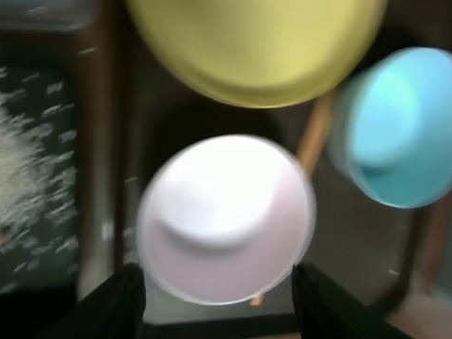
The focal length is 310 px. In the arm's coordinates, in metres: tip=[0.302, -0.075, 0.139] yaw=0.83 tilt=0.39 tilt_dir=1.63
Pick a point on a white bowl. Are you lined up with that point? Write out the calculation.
White bowl: pixel (223, 217)
Going straight down, the gripper lands at: (164, 185)
Error right in the picture ~ 0.048 m
Error up in the picture ~ -0.032 m
Picture right, in the arm's axes = (cos(yaw), sin(yaw)) = (cos(0.83), sin(0.83)) = (0.675, 0.738)
Picture up, in the arm's axes = (-sin(yaw), cos(yaw)) = (-0.738, 0.675)
Move = error right * picture right + error up * picture up = 0.048 * (0.675, 0.738) + (-0.032) * (-0.738, 0.675) = (0.056, 0.014) m
Target = tip + move = (0.302, -0.075) + (0.056, 0.014) = (0.358, -0.061) m
Length of the move = sqrt(0.056**2 + 0.014**2) = 0.058 m
Lined up (within 0.02 m)? 0.058 >= 0.02, so no
